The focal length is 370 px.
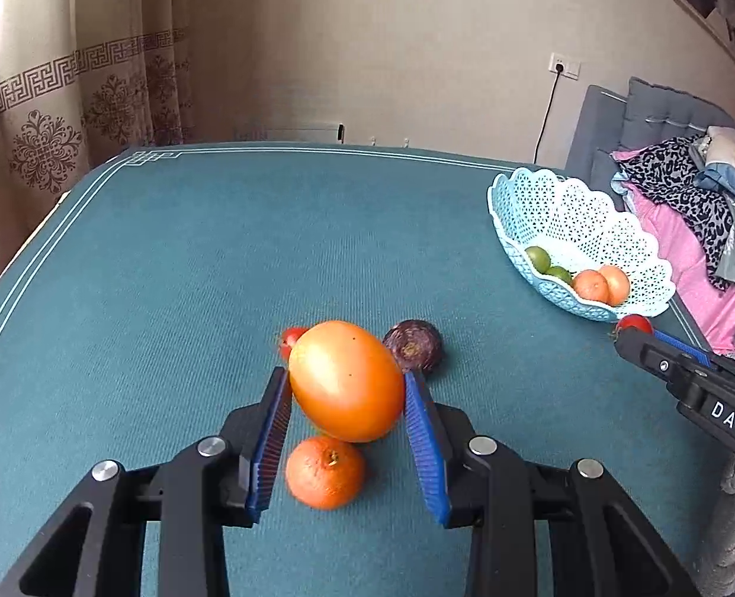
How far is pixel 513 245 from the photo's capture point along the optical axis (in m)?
0.270

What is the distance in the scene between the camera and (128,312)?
237 millimetres

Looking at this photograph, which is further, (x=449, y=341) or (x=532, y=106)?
(x=532, y=106)

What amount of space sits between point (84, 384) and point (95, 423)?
0.106ft

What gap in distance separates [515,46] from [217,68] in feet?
3.983

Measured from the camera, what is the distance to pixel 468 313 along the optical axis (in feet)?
0.954

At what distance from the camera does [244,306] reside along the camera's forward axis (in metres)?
0.262

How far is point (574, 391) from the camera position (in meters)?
0.245

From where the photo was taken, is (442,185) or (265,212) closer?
(265,212)

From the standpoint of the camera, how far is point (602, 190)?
1381 millimetres

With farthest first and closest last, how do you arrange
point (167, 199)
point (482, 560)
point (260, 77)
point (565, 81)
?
point (565, 81) → point (260, 77) → point (167, 199) → point (482, 560)

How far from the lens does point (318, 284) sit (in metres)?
0.290

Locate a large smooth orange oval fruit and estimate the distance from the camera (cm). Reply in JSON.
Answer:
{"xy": [346, 380], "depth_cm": 11.1}

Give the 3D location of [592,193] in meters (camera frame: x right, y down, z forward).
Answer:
(0.275, -0.124, 0.368)

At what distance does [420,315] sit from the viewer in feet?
0.922

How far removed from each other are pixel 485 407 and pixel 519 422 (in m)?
0.027

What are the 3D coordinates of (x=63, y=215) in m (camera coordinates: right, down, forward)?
(-0.347, -0.094, 0.302)

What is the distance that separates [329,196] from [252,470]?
35.5 centimetres
